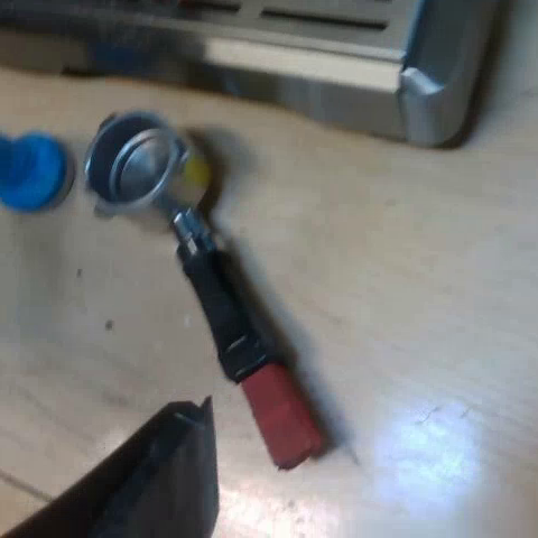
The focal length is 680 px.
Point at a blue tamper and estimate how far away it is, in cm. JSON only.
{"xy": [28, 169], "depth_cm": 39.9}
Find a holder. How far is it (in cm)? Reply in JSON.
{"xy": [132, 165], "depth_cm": 38.3}
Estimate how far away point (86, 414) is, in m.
0.376
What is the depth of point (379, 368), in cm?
33.8
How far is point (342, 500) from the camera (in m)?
0.328
